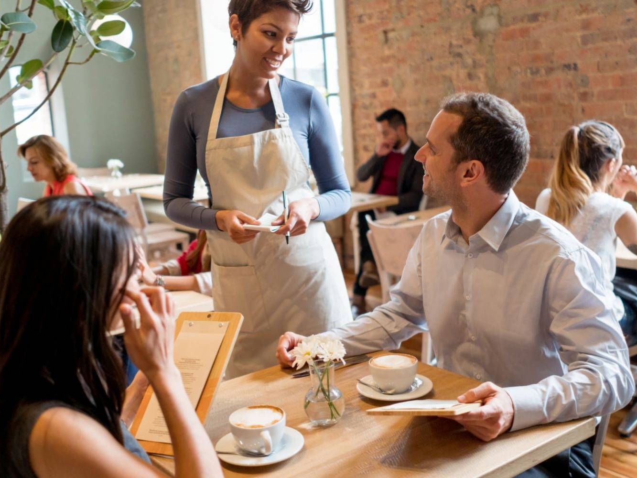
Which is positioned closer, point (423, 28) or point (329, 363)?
point (329, 363)

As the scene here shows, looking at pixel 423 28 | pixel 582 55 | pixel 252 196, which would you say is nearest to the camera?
pixel 252 196

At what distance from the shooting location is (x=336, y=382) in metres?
1.66

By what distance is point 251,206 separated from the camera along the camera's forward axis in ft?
7.16

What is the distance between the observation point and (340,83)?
20.8ft

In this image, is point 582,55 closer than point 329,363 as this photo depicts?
No

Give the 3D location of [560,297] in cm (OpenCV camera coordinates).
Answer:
(52, 12, 159)

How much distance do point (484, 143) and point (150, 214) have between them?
6286mm

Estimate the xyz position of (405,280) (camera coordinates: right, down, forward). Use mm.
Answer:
(228, 108, 1933)

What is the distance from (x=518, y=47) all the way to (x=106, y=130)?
18.1 feet

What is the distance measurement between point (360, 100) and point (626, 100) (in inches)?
93.8

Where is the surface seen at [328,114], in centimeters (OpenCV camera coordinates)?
(3, -39, 230)

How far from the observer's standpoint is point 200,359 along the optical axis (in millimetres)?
1448

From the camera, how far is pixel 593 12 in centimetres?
443

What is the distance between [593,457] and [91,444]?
1573 millimetres

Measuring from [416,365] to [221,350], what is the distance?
43 centimetres

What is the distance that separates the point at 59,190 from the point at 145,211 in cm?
286

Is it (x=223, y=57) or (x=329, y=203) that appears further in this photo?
(x=223, y=57)

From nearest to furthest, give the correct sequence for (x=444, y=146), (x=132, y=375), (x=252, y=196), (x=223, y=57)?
1. (x=444, y=146)
2. (x=252, y=196)
3. (x=132, y=375)
4. (x=223, y=57)

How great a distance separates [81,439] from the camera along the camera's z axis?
3.35 ft

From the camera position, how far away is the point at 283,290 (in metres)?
2.19

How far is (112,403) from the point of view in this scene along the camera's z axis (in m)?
1.14

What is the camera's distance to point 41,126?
8731 mm
